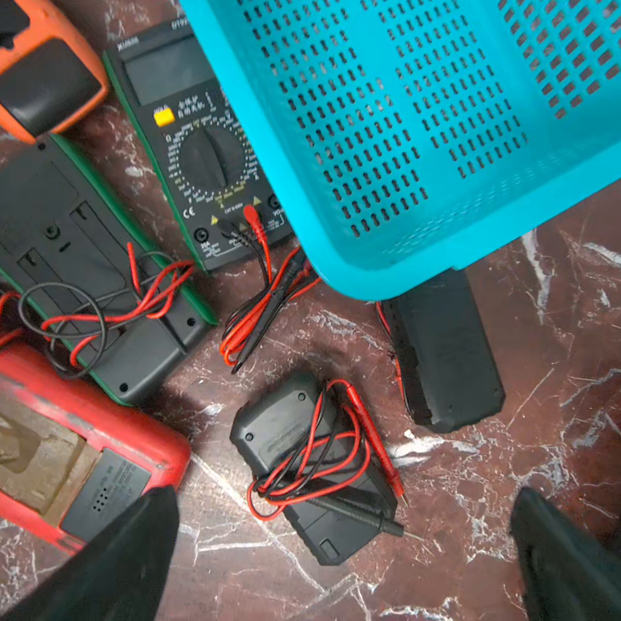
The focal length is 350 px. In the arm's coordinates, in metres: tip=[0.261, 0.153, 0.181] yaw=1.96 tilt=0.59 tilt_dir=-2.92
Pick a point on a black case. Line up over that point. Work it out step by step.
Black case: at (453, 386)
Spot straight below the gripper: (319, 416)
Error right in the image ≈ 0.085 m
Error up in the image ≈ 0.017 m
Image right, in the arm's axes = (cos(yaw), sin(yaw)) = (cos(1.96), sin(1.96)) = (-0.379, 0.925)
Image up, in the arm's axes = (-sin(yaw), cos(yaw)) = (-0.925, -0.379)
Move = error right × image right + error up × image up = 0.085 × (-0.379, 0.925) + 0.017 × (-0.925, -0.379) = (-0.048, 0.072) m
Goal = tip + move = (0.261, 0.153) + (-0.048, 0.072) = (0.213, 0.225) m
Length of the move = √((-0.048)² + 0.072²) = 0.087 m
Lined up to begin with (within 0.02 m)? 0.087 ≥ 0.02, so no
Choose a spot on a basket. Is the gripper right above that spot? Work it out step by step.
Basket: at (435, 121)
Spot straight below the gripper: (319, 416)
Error right in the image ≈ 0.096 m
Error up in the image ≈ 0.215 m
Image right, in the arm's axes = (cos(yaw), sin(yaw)) = (cos(1.96), sin(1.96)) = (-0.379, 0.925)
Image up, in the arm's axes = (-sin(yaw), cos(yaw)) = (-0.925, -0.379)
Move = error right × image right + error up × image up = 0.096 × (-0.379, 0.925) + 0.215 × (-0.925, -0.379) = (-0.235, 0.007) m
Goal = tip + move = (0.261, 0.153) + (-0.235, 0.007) = (0.026, 0.160) m
Length of the move = √((-0.235)² + 0.007²) = 0.235 m
Lined up (within 0.02 m)? 0.235 ≥ 0.02, so no
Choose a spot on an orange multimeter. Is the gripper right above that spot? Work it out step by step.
Orange multimeter: at (11, 48)
Spot straight below the gripper: (319, 416)
Error right in the image ≈ -0.201 m
Error up in the image ≈ 0.219 m
Image right, in the arm's axes = (cos(yaw), sin(yaw)) = (cos(1.96), sin(1.96)) = (-0.379, 0.925)
Image up, in the arm's axes = (-sin(yaw), cos(yaw)) = (-0.925, -0.379)
Move = error right × image right + error up × image up = -0.201 × (-0.379, 0.925) + 0.219 × (-0.925, -0.379) = (-0.126, -0.269) m
Goal = tip + move = (0.261, 0.153) + (-0.126, -0.269) = (0.135, -0.116) m
Length of the move = √((-0.126)² + (-0.269)²) = 0.297 m
Lined up (within 0.02 m)? 0.297 ≥ 0.02, so no
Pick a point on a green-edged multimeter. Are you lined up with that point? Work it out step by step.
Green-edged multimeter: at (159, 70)
Spot straight below the gripper: (319, 416)
Error right in the image ≈ -0.116 m
Error up in the image ≈ 0.224 m
Image right, in the arm's axes = (cos(yaw), sin(yaw)) = (cos(1.96), sin(1.96)) = (-0.379, 0.925)
Image up, in the arm's axes = (-sin(yaw), cos(yaw)) = (-0.925, -0.379)
Move = error right × image right + error up × image up = -0.116 × (-0.379, 0.925) + 0.224 × (-0.925, -0.379) = (-0.163, -0.192) m
Goal = tip + move = (0.261, 0.153) + (-0.163, -0.192) = (0.098, -0.039) m
Length of the move = √((-0.163)² + (-0.192)²) = 0.252 m
Lined up (within 0.02 m)? 0.252 ≥ 0.02, so no
